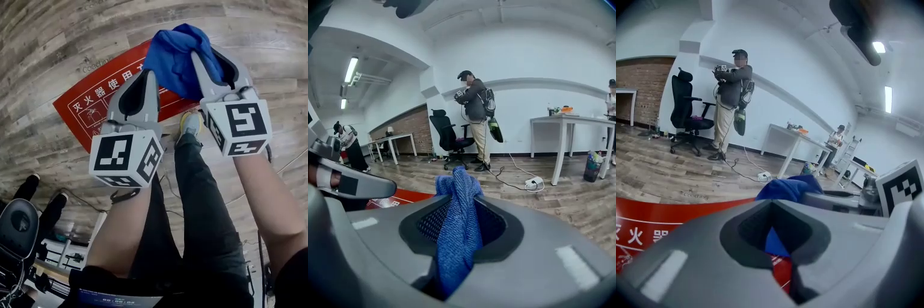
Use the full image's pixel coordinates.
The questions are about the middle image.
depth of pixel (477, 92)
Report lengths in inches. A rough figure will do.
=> 40 inches, roughly.
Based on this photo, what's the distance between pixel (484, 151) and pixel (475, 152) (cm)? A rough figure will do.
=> Roughly 67 centimetres in a straight line.
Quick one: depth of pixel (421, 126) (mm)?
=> 2291 millimetres or so.
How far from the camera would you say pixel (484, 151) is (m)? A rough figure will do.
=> Looks like 1.26 metres.
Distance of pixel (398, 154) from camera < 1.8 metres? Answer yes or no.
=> no
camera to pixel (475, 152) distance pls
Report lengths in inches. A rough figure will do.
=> Around 76 inches.
